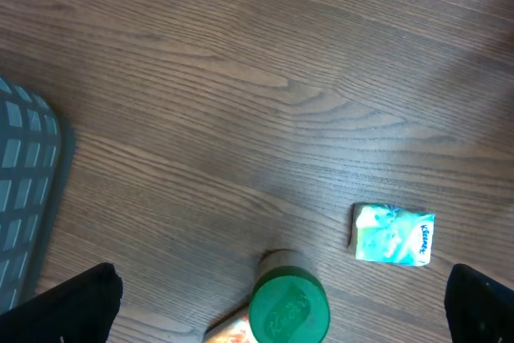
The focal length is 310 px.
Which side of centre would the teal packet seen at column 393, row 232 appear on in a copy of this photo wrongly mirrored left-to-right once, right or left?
Left
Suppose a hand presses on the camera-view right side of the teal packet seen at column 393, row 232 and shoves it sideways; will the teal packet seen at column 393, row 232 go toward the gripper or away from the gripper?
Toward the gripper
